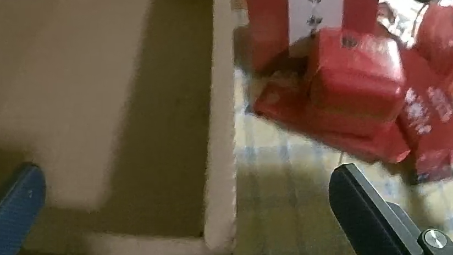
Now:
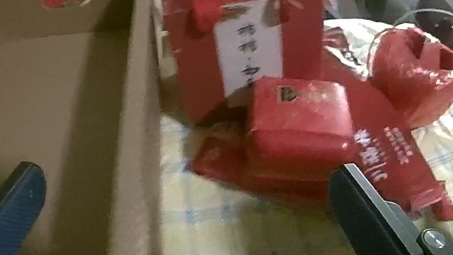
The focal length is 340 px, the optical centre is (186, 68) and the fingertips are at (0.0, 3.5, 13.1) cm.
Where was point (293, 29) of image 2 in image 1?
out of view
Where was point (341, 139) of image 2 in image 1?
[395, 84]
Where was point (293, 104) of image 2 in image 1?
[353, 50]
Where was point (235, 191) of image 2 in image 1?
[292, 133]
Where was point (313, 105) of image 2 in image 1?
[371, 53]
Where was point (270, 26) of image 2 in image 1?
out of view
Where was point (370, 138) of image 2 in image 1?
[415, 96]
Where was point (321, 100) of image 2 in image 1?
[377, 50]
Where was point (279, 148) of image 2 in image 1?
[341, 85]
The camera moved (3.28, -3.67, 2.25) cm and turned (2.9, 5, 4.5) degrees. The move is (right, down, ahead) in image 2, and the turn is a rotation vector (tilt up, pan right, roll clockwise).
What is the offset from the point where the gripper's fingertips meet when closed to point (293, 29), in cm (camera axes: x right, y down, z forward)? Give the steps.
Same point in image 1: out of view, so can't triangulate
Depth by eye ≈ 25.3 cm
Right of the camera ≈ 8.2 cm
Down from the camera ≈ -3.0 cm
From the fingertips = (right, down, depth) - fingertips = (8.2, -3.0, 25.3) - (0.0, 3.5, 13.1) = (8.2, -6.5, 12.2) cm
Between the fingers? no
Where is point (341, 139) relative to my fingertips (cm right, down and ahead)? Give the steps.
Same point in image 1: (395, 84)
Lens distortion: too large to triangulate
Depth by eye ≈ 21.1 cm
Right of the camera ≈ 10.5 cm
Down from the camera ≈ 4.8 cm
From the fingertips = (right, down, depth) - fingertips = (10.5, 4.8, 21.1) - (0.0, 3.5, 13.1) = (10.5, 1.3, 8.0) cm
Between the fingers? no
